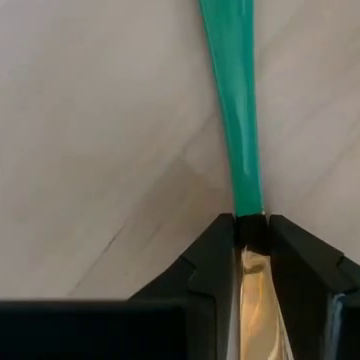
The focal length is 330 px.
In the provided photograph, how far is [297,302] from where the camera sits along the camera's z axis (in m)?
0.075

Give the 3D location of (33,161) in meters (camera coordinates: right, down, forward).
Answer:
(-0.040, -0.005, 0.094)

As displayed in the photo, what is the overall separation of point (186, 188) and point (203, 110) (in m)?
0.022

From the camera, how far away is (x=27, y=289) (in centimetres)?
10.0

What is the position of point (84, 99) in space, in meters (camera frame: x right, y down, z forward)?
(-0.025, -0.022, 0.091)

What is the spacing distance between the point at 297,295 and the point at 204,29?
0.239ft

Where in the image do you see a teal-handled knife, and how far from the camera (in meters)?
(236, 105), 0.088 meters

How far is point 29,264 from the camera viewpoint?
0.325 feet

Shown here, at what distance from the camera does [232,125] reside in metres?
0.089

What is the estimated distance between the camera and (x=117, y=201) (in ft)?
0.312

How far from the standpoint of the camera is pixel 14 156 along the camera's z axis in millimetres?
94

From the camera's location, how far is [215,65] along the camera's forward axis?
0.284 ft

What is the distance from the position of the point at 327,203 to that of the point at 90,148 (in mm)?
71

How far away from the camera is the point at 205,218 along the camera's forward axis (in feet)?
0.309

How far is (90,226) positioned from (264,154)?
5.4cm
